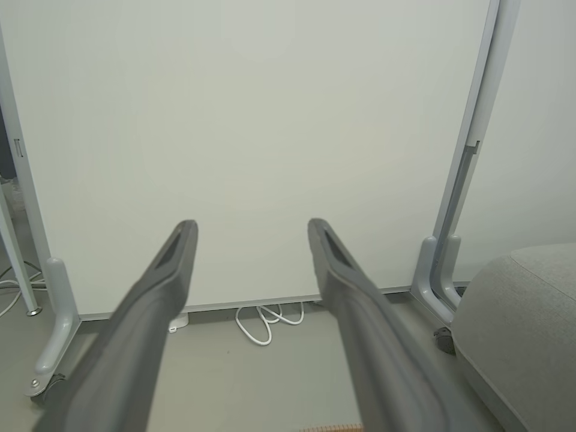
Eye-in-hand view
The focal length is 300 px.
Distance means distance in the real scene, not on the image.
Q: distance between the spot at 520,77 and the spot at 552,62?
Roughly 88 mm
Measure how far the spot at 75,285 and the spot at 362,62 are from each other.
Roughly 826 mm
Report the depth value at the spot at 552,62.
Roughly 709 mm
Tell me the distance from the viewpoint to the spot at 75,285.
Roughly 657 mm
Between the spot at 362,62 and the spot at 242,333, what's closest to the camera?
The spot at 362,62
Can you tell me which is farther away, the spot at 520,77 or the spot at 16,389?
The spot at 520,77
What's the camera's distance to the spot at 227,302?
Roughly 777 mm
